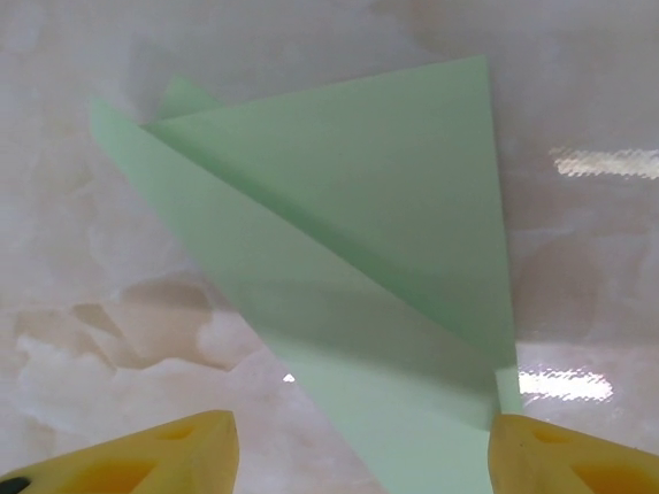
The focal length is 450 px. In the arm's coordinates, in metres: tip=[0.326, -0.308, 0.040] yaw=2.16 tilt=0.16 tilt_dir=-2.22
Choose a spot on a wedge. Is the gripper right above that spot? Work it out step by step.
Wedge: at (380, 220)
Where the gripper would land: (369, 373)
Error right in the image ≈ 0.001 m
Error up in the image ≈ 0.040 m
Image right, in the arm's axes = (cos(yaw), sin(yaw)) = (cos(2.16), sin(2.16)) = (-0.556, 0.831)
Image up, in the arm's axes = (-sin(yaw), cos(yaw)) = (-0.831, -0.556)
Move = error right × image right + error up × image up = 0.001 × (-0.556, 0.831) + 0.040 × (-0.831, -0.556) = (-0.034, -0.021) m
Target = tip + move = (0.326, -0.308) + (-0.034, -0.021) = (0.292, -0.329) m
Distance to move = √((-0.034)² + (-0.021)²) = 0.040 m
Lined up (within 0.02 m)? 0.040 ≥ 0.02, so no
